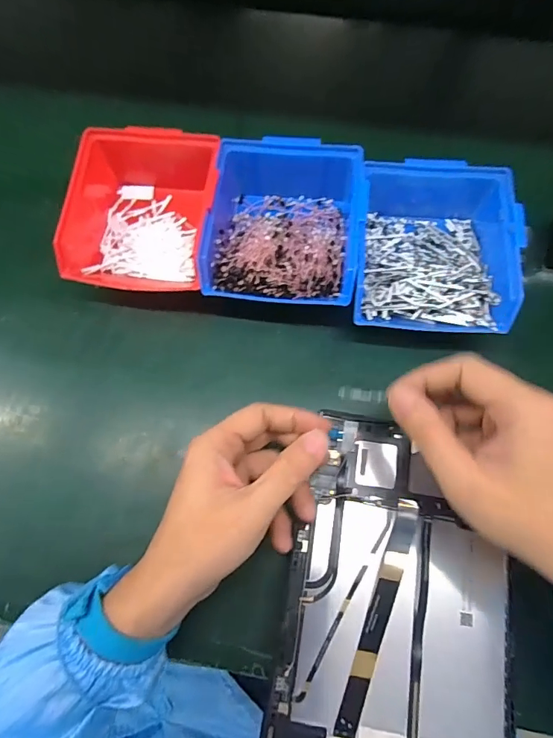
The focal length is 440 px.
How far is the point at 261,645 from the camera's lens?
0.307 m

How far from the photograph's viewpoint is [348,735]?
0.888 feet

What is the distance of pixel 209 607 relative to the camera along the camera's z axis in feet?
1.052

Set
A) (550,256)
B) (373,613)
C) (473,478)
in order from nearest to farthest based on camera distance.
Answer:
1. (473,478)
2. (373,613)
3. (550,256)

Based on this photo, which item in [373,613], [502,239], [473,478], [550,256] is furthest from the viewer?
[550,256]

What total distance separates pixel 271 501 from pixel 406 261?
0.243 m

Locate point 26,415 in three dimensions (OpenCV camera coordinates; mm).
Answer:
(-209, 39, 364)

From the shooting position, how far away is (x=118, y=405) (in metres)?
0.365

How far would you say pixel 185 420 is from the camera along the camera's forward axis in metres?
0.369

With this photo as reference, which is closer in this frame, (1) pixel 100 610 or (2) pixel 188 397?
(1) pixel 100 610

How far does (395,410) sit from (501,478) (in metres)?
0.066

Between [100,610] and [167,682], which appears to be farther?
[167,682]

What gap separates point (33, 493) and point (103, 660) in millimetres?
160

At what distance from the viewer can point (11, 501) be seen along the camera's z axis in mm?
349

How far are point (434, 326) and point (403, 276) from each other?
0.159ft

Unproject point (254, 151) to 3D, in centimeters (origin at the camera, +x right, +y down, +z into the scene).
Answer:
(-1.8, -18.2, 36.6)

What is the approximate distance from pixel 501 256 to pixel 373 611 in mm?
282

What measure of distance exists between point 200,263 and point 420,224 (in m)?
0.213

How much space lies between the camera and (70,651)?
0.786 feet

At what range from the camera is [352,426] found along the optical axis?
33.0cm

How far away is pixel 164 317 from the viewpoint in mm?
387

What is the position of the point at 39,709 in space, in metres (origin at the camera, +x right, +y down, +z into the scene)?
(-0.126, 0.181, 0.232)
